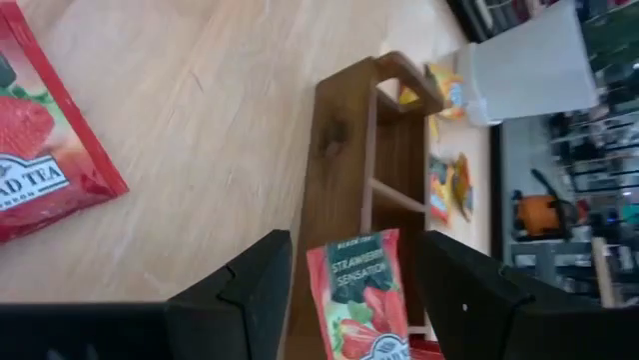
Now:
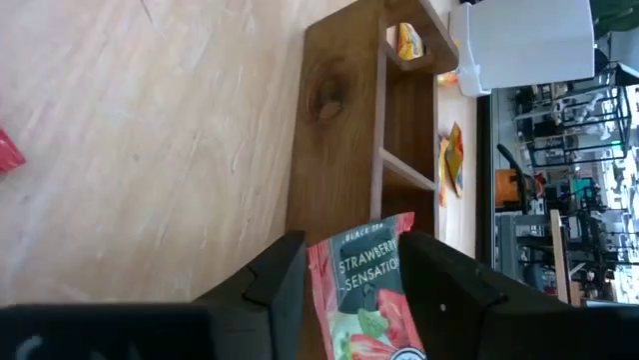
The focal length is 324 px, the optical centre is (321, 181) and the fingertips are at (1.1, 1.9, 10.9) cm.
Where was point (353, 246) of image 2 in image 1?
[344, 253]
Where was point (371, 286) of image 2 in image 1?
[359, 283]
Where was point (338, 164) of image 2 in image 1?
[339, 190]
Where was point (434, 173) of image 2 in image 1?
[425, 198]
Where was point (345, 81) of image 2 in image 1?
[345, 126]
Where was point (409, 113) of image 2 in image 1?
[405, 147]
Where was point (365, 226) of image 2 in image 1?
[355, 238]
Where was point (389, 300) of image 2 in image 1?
[375, 295]
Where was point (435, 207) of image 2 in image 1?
[427, 227]
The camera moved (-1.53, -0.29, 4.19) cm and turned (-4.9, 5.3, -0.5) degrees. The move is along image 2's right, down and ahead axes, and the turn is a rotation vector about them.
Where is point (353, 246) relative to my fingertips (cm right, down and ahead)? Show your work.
Match in image 1: (344, 253)
Lens distortion: small
With the camera's turn undone = (344, 253) rotated by (4.9, -5.3, 0.5) degrees = (313, 224)
Disparity in x = 313 - 353 = -40 px
Pixels from centre = 313 - 321 = -8 px
Depth = (focal length · move right - pixels from centre · move ahead) / disparity = (324 · (-1.53) - (-8) · 4.19) / (-40) = (-495.72 - (-33.52)) / (-40) = -462.2 / (-40) = 11.6 cm
Right of the camera = (x - centre x) · depth / focal length = (353 - 321) · 11.6 / 324 = 1.1 cm
Down from the camera = (y - centre y) · depth / focal length = (246 - 181) · 11.6 / 324 = 2.3 cm
From the fingertips = (right, down, depth) - fingertips = (1.1, 2.3, 11.6) - (1.1, 1.9, 10.9) = (0.0, 0.4, 0.7) cm
Between the fingers? yes
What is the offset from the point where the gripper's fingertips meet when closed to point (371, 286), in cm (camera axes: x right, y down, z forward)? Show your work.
Match in image 1: (359, 283)
Lens distortion: small
With the camera's turn undone = (359, 283) rotated by (4.9, -5.3, 0.5) degrees = (328, 253)
Disparity in x = 328 - 371 = -43 px
Pixels from centre = 328 - 321 = 7 px
Depth = (focal length · move right - pixels from centre · move ahead) / disparity = (324 · (-1.53) - 7 · 4.19) / (-43) = (-495.72 - 29.33) / (-43) = -525.05 / (-43) = 12.2 cm
Right of the camera = (x - centre x) · depth / focal length = (371 - 321) · 12.2 / 324 = 1.9 cm
Down from the camera = (y - centre y) · depth / focal length = (286 - 181) · 12.2 / 324 = 4.0 cm
From the fingertips = (right, down, depth) - fingertips = (1.9, 4.0, 12.2) - (1.1, 1.9, 10.9) = (0.8, 2.1, 1.3) cm
Between the fingers? no
